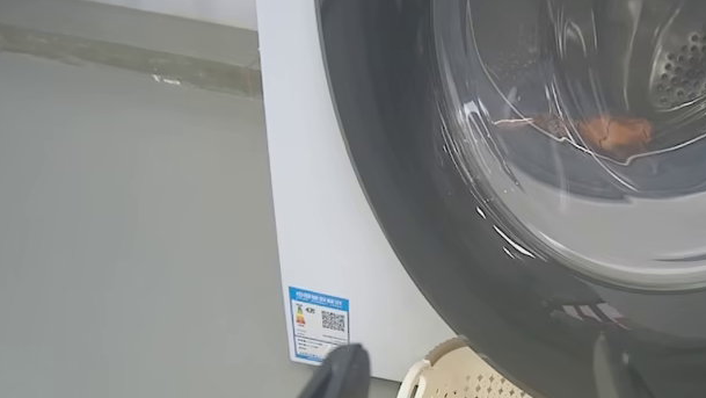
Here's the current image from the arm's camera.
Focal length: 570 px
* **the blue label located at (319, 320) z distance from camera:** 61.7cm
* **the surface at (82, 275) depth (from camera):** 81.7cm
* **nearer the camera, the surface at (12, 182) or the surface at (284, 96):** The surface at (284, 96)
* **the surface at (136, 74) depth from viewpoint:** 138.7cm
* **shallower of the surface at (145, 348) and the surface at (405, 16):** The surface at (405, 16)
